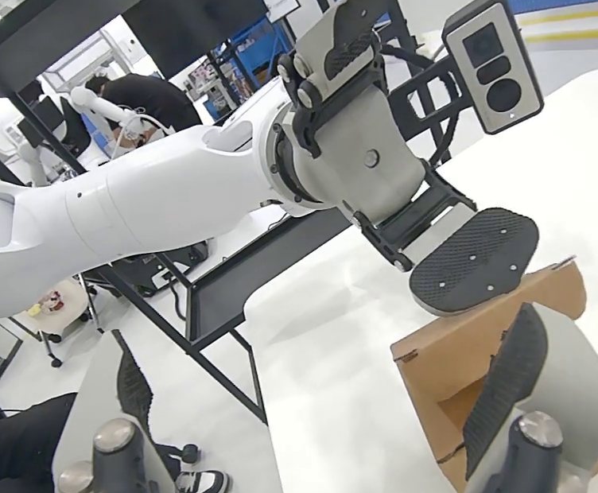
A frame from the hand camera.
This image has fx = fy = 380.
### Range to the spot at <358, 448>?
It's about 0.267 meters away.

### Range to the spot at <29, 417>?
It's about 0.755 meters away.

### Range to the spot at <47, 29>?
It's about 0.685 meters away.

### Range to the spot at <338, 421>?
It's about 0.294 meters away.

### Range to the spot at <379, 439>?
It's about 0.264 meters away.

